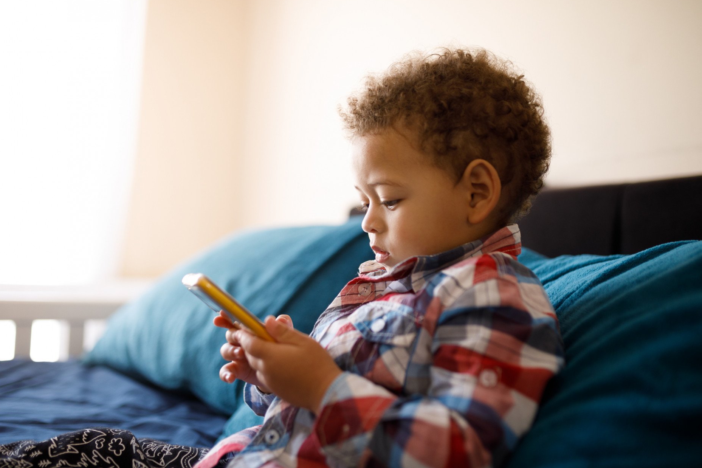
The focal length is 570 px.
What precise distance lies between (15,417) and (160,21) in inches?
71.0

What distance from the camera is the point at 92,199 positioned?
2134 mm

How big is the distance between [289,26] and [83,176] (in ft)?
3.16

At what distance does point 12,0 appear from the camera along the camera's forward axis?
1978 mm

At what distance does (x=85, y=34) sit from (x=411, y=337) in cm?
203

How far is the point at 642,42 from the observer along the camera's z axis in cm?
106

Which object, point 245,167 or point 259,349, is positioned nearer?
point 259,349

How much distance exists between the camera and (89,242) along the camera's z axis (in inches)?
84.2

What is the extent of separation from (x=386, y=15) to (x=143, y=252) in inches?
53.9

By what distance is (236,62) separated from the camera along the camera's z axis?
254 cm

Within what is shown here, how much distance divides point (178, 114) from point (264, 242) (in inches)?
51.5

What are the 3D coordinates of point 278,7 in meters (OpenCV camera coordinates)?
(-0.29, -0.92, 2.33)

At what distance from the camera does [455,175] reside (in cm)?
64

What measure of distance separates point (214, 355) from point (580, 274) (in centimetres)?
69

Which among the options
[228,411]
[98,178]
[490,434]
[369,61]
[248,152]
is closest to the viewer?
[490,434]

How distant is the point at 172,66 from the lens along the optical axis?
7.87ft

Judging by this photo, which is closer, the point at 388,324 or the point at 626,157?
the point at 388,324

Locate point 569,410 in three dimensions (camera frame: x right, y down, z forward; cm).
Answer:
(19, 15, 50)

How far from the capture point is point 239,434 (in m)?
0.68

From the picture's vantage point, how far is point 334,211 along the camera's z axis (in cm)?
194

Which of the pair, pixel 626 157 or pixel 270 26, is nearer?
pixel 626 157

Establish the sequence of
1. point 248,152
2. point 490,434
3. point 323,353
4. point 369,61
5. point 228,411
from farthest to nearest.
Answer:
point 248,152 → point 369,61 → point 228,411 → point 323,353 → point 490,434

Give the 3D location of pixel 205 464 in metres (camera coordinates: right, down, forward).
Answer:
(-0.16, 0.25, 0.63)
